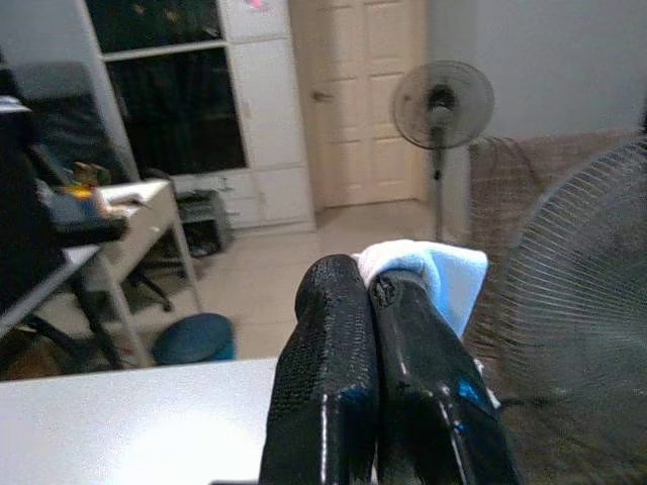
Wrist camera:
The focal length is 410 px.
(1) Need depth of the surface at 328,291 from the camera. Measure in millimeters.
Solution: approximately 77mm
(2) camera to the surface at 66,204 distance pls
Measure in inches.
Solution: approximately 40in
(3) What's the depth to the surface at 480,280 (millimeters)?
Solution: approximately 97mm
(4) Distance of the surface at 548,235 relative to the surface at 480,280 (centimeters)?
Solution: approximately 54cm
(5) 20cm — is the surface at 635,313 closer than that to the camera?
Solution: nope
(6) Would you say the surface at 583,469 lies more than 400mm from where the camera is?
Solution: yep
